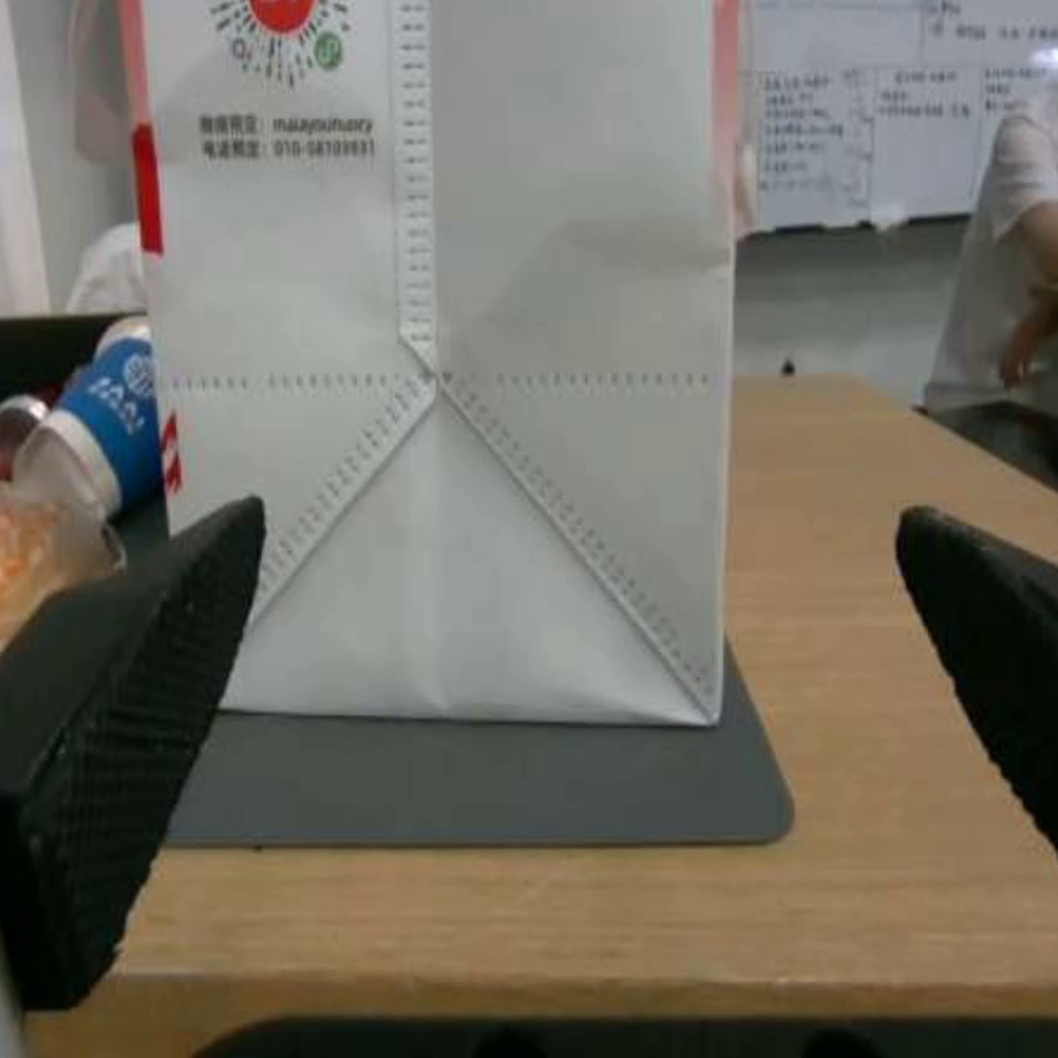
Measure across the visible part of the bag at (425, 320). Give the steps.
True size ≈ 18.9 cm
Edge pixels: (153, 320), (730, 320)
Size in pixels = 730 - 153 = 577 px
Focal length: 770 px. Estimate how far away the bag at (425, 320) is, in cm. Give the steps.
Distance = focal length × true size / size in pixels = 770 × 18.9 / 577 = 25.2 cm
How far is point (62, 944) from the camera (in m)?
0.070
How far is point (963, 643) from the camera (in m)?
0.103
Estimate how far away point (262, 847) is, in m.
0.221
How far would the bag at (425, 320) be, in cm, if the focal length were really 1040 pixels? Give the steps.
Distance = focal length × true size / size in pixels = 1040 × 18.9 / 577 = 34.1 cm
